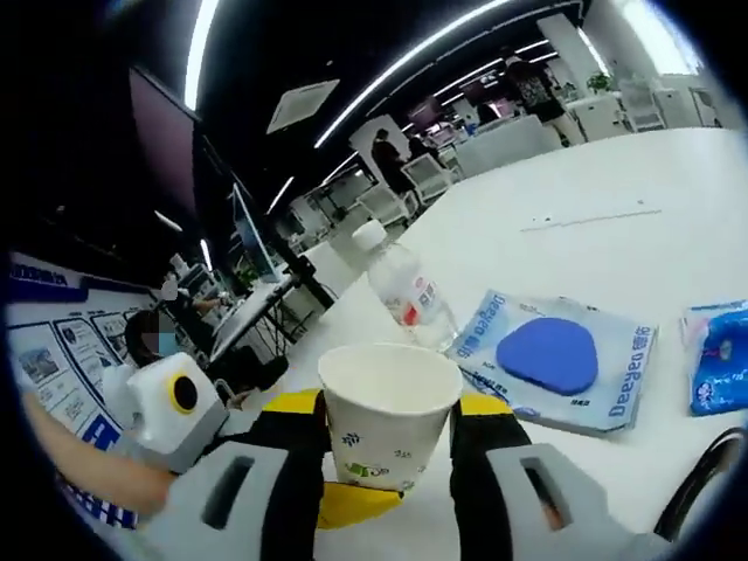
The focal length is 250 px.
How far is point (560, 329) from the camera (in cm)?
19.6
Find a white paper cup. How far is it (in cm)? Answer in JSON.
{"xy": [388, 437], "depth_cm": 8.1}
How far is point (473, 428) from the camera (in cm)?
7.3
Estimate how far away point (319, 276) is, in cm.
200.1
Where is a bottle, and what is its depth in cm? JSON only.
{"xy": [411, 297], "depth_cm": 24.6}
